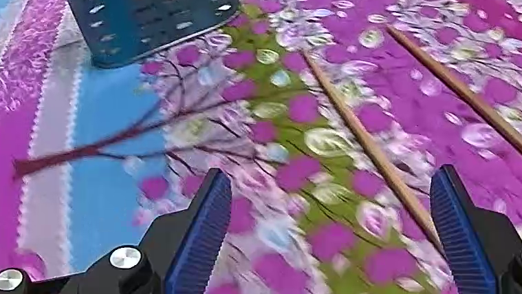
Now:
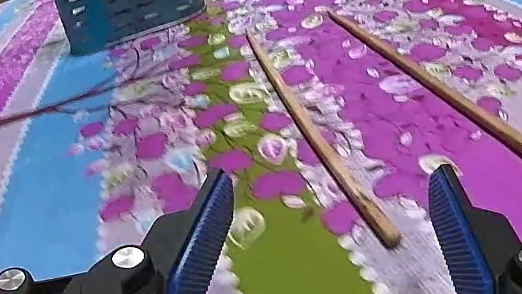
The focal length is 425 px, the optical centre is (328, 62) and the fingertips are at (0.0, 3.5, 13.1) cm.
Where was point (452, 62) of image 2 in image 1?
out of view
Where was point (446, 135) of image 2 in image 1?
out of view
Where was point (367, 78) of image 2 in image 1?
[448, 125]
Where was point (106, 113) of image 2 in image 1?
[165, 163]
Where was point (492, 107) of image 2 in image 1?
out of view
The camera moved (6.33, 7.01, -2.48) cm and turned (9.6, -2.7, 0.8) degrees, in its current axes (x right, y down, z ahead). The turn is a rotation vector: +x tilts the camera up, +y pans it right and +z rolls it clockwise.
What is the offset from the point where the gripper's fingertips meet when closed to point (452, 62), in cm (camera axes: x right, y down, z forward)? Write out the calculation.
Same point in image 1: out of view, so can't triangulate
Depth by eye ≈ 27.0 cm
Right of the camera ≈ 8.1 cm
Down from the camera ≈ 0.0 cm
From the fingertips = (right, down, depth) - fingertips = (8.1, 0.0, 27.0) - (0.0, 3.5, 13.1) = (8.1, -3.5, 13.9) cm
Between the fingers? no
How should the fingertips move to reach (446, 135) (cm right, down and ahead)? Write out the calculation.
Same point in image 1: out of view, so can't triangulate
Depth by eye ≈ 20.8 cm
Right of the camera ≈ 6.0 cm
Down from the camera ≈ 3.7 cm
From the fingertips = (right, down, depth) - fingertips = (6.0, 3.7, 20.8) - (0.0, 3.5, 13.1) = (6.0, 0.2, 7.7) cm
Between the fingers? no
